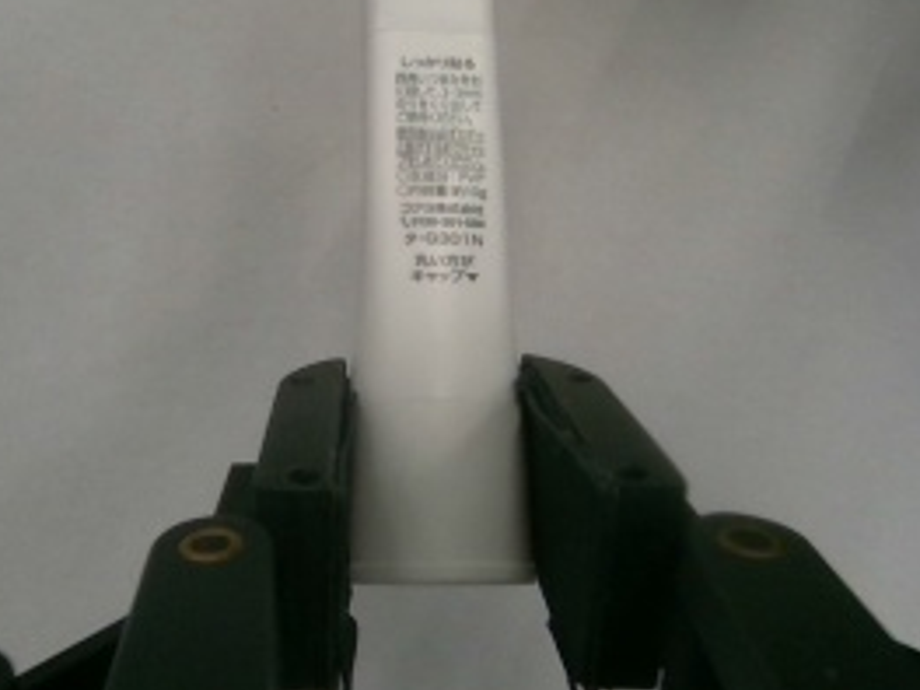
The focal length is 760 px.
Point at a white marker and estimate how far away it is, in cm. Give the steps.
Pixel: (439, 460)
Edge pixels: (365, 274), (505, 274)
Apparent size = 505 − 365 = 140 px
Physical size ≈ 1.6 cm
Depth = focal length × physical size / apparent size = 760 × 1.6 / 140 = 8.7 cm
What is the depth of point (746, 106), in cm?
17.7
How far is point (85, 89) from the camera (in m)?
0.159
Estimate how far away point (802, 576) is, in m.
0.065
